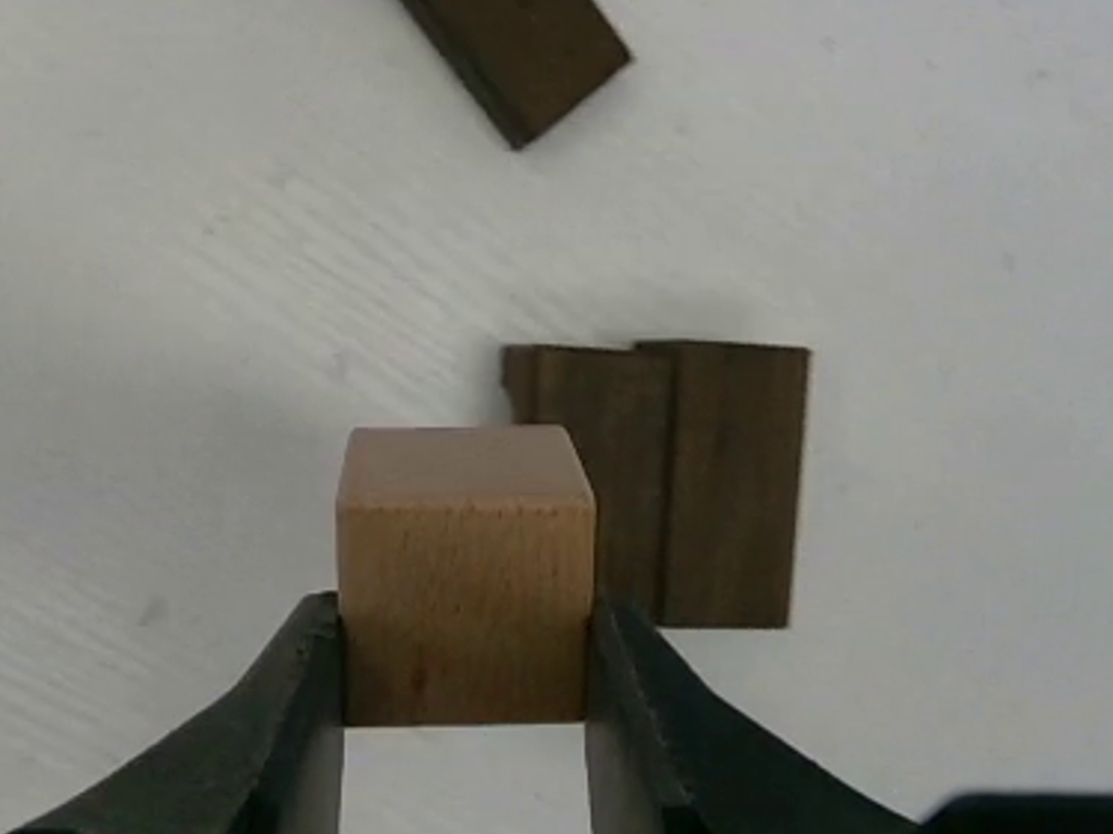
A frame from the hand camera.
**Question:** If the smooth tan lettered cube @ (464, 571) stays put and the notched dark block @ (684, 482) is nudged so they separate, which way is the notched dark block @ (684, 482) nudged, left or right, as the camera sees it?
**Answer:** right

**Question:** If someone denied that the smooth tan lettered cube @ (464, 571) is nearer the camera than the notched dark block @ (684, 482), would they be right or wrong?
**Answer:** wrong

**Question:** After swapping the positions of the smooth tan lettered cube @ (464, 571) and the notched dark block @ (684, 482) in an editor, which side of the notched dark block @ (684, 482) is the smooth tan lettered cube @ (464, 571) on, right or left?
**Answer:** right

**Question:** Suppose one were moved onto the camera's line of sight to the other, both keeping their distances. Which of the smooth tan lettered cube @ (464, 571) or the notched dark block @ (684, 482) would do the blocking?
**Answer:** the smooth tan lettered cube

